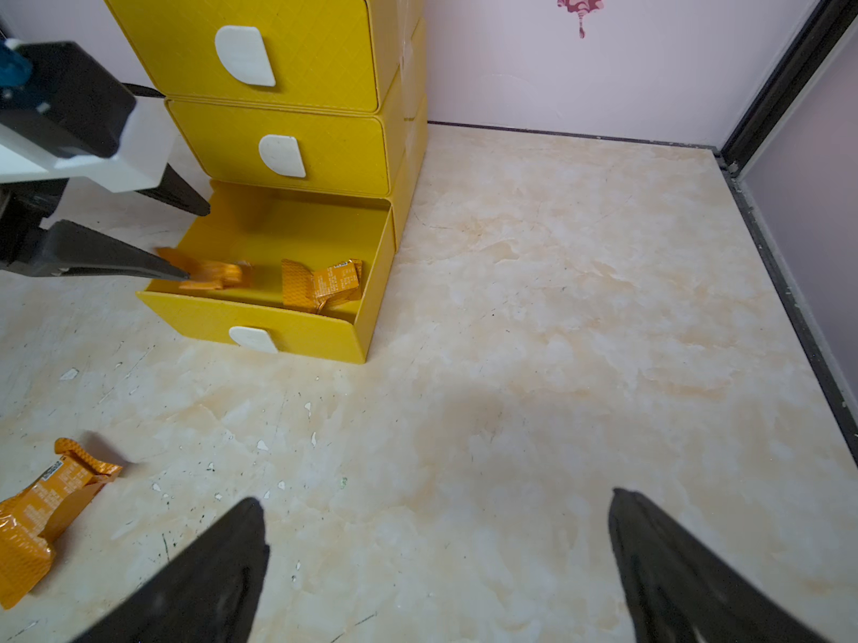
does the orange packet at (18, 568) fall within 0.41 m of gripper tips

yes

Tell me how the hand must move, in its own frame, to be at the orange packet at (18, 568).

You'd move 0.275 m left, 0.158 m down and 0.074 m forward.

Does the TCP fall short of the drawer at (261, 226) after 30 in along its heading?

no

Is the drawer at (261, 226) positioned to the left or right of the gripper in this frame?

I'd say left.

